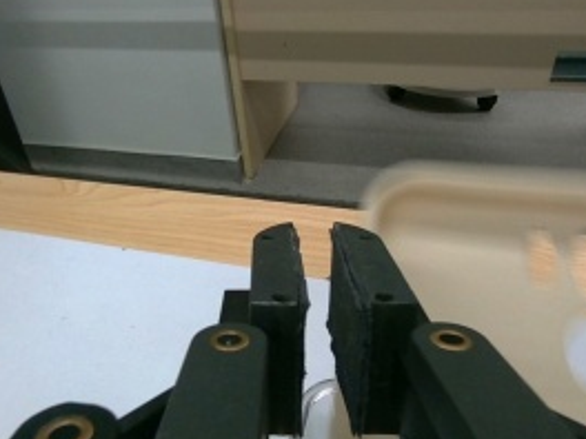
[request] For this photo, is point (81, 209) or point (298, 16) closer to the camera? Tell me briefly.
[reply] The nearer one is point (81, 209).
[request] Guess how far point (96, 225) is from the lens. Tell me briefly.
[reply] Roughly 0.36 m from the viewpoint.
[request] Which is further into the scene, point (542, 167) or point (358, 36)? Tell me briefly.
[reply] Looks like point (542, 167).
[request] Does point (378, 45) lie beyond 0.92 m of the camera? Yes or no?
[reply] Yes
